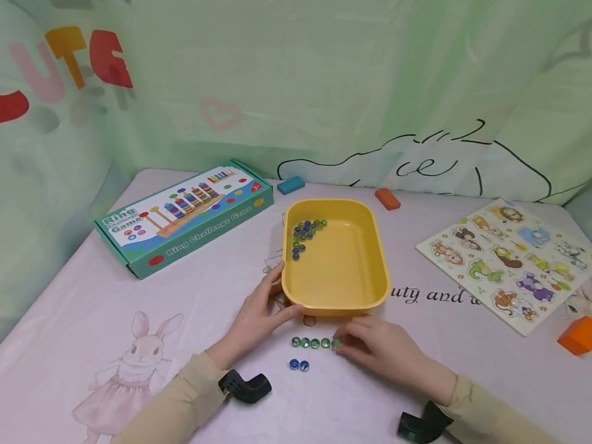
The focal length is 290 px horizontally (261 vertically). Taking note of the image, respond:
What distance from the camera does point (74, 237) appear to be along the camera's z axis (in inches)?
21.50

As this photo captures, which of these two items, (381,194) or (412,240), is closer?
(412,240)

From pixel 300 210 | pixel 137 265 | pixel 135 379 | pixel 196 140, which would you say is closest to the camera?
pixel 135 379

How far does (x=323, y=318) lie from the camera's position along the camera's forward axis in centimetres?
47.4

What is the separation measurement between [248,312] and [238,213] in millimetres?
245

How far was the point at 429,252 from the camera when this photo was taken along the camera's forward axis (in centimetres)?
56.0

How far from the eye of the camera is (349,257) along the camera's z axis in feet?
1.790

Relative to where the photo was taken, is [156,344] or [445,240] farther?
[445,240]

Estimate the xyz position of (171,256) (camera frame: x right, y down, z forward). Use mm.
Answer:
(-221, 68, 525)

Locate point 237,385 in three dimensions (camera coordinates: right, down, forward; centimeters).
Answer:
(-7.2, 22.4, 36.6)

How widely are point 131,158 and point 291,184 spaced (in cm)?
36.3

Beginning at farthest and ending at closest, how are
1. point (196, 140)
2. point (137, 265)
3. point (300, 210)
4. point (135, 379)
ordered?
point (196, 140)
point (300, 210)
point (137, 265)
point (135, 379)

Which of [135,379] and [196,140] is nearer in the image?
[135,379]

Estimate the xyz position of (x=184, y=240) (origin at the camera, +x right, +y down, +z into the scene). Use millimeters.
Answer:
(-199, 37, 529)

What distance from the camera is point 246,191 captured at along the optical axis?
60.2 cm

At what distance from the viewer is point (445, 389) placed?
336mm

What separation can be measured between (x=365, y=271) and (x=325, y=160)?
27.6 cm

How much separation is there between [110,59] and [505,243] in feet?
2.776

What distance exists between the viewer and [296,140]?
603mm

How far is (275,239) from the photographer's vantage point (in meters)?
0.581

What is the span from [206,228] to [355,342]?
0.333 metres

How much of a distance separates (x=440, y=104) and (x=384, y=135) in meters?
0.109

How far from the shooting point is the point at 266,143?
0.623 metres
